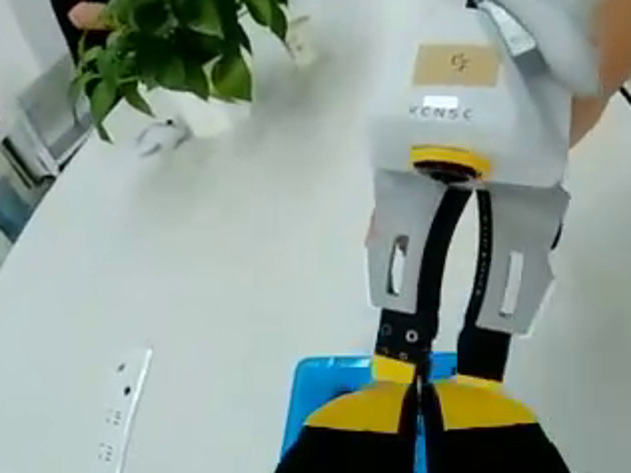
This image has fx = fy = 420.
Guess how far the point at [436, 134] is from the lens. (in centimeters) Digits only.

11.3

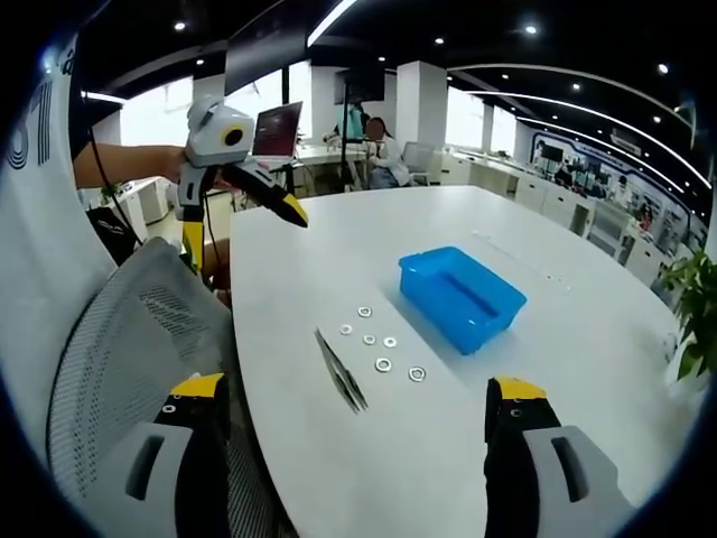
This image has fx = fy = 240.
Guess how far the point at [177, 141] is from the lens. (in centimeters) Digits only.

271.5

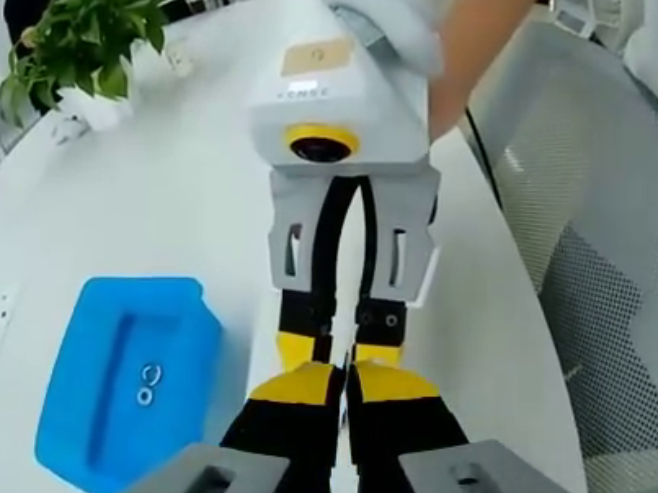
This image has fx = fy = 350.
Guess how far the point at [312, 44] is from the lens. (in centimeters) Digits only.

10.7

